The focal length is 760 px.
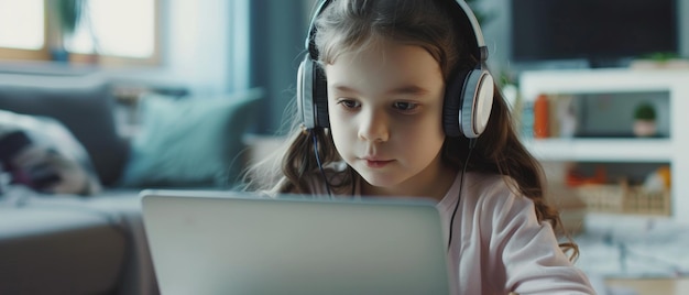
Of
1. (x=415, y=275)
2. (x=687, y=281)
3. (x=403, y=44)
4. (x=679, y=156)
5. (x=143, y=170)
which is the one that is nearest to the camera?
(x=415, y=275)

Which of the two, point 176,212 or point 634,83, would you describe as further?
point 634,83

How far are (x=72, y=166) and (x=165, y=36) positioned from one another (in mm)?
1848

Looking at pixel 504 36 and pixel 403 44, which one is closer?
pixel 403 44

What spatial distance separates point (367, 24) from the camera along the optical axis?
0.82 meters

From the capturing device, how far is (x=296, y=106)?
97 centimetres

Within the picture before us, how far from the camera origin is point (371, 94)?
0.79 metres

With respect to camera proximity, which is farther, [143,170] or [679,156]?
[679,156]

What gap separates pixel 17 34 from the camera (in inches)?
124

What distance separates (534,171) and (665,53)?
3373 millimetres

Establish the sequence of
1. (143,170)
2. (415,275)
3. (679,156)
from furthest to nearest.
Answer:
(679,156) → (143,170) → (415,275)

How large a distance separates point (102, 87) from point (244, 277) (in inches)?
87.0

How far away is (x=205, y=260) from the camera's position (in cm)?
67

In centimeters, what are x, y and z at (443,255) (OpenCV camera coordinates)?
(8, 9, 60)

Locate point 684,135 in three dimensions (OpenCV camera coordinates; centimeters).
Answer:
(164, -6, 366)

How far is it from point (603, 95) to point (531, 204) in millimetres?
3751

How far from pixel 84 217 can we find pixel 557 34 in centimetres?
302

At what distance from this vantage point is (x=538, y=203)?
0.89 meters

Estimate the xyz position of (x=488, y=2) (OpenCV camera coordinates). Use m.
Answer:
(0.83, -0.84, 4.39)

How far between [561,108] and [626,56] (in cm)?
45

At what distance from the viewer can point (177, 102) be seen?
109 inches

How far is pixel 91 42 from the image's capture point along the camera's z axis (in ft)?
10.9

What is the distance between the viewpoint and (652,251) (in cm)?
264
